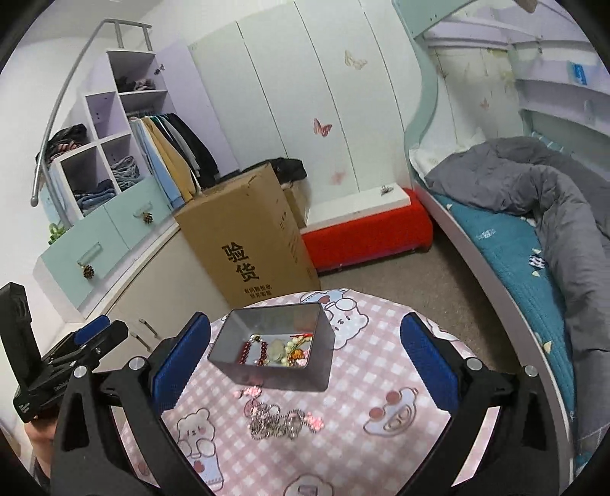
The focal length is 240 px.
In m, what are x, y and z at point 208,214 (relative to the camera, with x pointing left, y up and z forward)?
(0.409, 0.149, 0.944)

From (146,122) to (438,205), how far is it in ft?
5.33

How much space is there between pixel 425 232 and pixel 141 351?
1.55m

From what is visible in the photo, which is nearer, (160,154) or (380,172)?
(160,154)

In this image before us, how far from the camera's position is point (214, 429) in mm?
234

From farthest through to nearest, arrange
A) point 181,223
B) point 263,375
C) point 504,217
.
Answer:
point 181,223 → point 504,217 → point 263,375

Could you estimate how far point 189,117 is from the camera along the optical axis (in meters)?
1.26

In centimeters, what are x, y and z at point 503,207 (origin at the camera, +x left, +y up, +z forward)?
(-84.8, 17.8, 72.9)

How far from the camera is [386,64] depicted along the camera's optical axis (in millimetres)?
1068

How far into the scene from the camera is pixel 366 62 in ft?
3.54

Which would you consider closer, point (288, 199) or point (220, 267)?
point (220, 267)

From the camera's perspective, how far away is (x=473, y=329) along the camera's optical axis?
825mm

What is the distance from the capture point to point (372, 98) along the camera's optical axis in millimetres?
1214

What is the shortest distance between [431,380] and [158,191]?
129.7 centimetres

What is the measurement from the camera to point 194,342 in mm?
89

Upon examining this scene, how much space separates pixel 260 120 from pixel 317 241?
34.15 inches

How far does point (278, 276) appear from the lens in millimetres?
1115

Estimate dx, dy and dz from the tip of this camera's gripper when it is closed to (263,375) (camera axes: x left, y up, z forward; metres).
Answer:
(0.049, -0.113, 0.119)

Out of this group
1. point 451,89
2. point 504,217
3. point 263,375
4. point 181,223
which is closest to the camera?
point 263,375

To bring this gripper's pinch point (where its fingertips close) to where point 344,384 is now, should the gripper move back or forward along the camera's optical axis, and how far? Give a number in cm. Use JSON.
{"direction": "forward", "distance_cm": 11.9}

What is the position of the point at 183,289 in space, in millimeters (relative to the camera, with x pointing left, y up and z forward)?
(554, -183, 974)

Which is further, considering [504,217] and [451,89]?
[451,89]

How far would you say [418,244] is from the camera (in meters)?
1.34

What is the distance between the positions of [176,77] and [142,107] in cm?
30.6

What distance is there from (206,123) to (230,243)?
0.90 m

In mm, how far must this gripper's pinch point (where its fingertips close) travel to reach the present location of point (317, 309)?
173

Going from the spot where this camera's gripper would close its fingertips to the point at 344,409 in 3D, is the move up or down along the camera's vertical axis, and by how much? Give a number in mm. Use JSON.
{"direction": "down", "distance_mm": 145}
